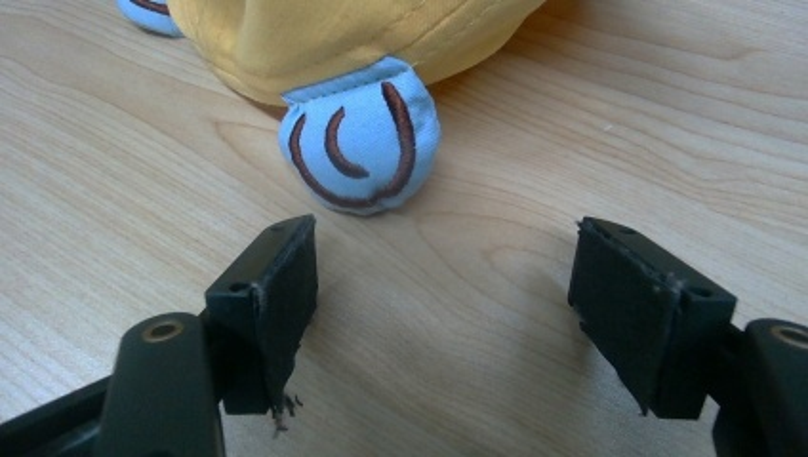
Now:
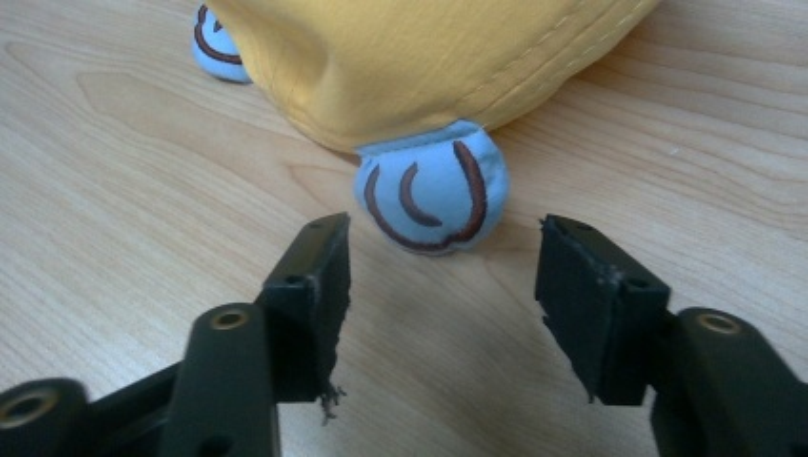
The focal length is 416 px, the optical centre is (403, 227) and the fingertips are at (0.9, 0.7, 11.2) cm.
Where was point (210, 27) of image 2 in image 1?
out of view
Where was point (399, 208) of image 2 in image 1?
[324, 156]
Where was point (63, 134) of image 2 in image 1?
out of view
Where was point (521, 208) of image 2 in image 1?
[458, 174]
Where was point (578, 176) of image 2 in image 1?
[516, 145]
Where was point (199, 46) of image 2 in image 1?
out of view
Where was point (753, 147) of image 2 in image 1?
[680, 128]
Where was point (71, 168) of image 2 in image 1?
out of view
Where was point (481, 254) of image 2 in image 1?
[412, 216]
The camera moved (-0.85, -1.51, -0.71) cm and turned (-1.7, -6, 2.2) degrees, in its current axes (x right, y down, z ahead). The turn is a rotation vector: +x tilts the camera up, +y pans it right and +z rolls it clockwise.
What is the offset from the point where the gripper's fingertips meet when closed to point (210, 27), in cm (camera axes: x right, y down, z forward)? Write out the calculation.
Match in image 1: out of view, so can't triangulate
Depth ≈ 16.6 cm
Right of the camera ≈ -7.8 cm
Down from the camera ≈ -8.1 cm
Offset = (right, down, depth) − fingertips = (-7.8, -8.1, 16.6) − (0.9, 0.7, 11.2) = (-8.7, -8.8, 5.4) cm
Is that point where the fingertips would close? no
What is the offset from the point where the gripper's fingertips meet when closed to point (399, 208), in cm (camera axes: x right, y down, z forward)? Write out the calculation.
Match in image 1: (324, 156)
Lens distortion: small
Corrected for the turn = (324, 156) rotated by (1.7, 6, -2.2) degrees = (365, 147)
Parallax in y = 147 − 208 = -61 px
Pixels from centre = 147 − 227 = -80 px
Depth = (focal length × move down − pixels from centre × move ahead) ÷ parallax = (416 × (-1.51) − (-80) × (-0.71)) ÷ (-61) = (-628.16 − 56.8) ÷ (-61) = -684.96 ÷ (-61) = 11.2 cm
Right of the camera = (x − centre x) × depth ÷ focal length = (399 − 403) × 11.2 ÷ 416 = -0.1 cm
Down from the camera = (y − centre y) × depth ÷ focal length = (208 − 227) × 11.2 ÷ 416 = -0.5 cm
Offset = (right, down, depth) − fingertips = (-0.1, -0.5, 11.2) − (0.9, 0.7, 11.2) = (-1.0, -1.2, 0.0) cm
Is that point where the fingertips would close? maybe
